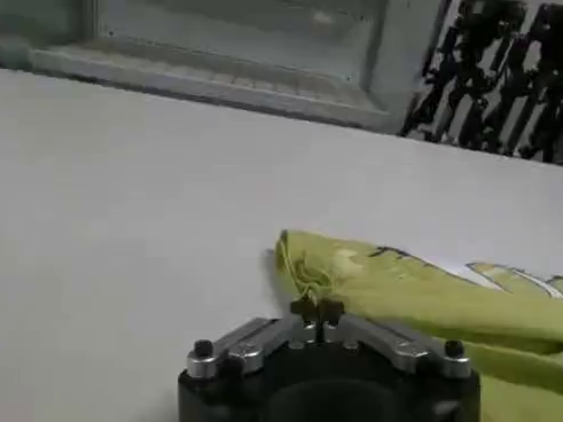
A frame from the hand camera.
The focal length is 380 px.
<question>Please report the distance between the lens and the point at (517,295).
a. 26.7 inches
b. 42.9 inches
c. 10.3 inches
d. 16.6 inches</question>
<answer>c</answer>
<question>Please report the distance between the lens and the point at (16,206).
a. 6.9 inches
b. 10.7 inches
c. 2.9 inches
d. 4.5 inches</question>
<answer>b</answer>
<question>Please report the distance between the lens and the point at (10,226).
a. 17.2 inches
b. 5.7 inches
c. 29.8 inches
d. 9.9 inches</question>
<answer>d</answer>
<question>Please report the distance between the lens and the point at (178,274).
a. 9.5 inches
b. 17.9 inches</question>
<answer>a</answer>
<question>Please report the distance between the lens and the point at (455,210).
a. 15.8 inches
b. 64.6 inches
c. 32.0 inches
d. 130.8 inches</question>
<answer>a</answer>
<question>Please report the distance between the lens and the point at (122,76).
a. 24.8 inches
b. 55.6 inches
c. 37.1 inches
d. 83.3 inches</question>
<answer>c</answer>
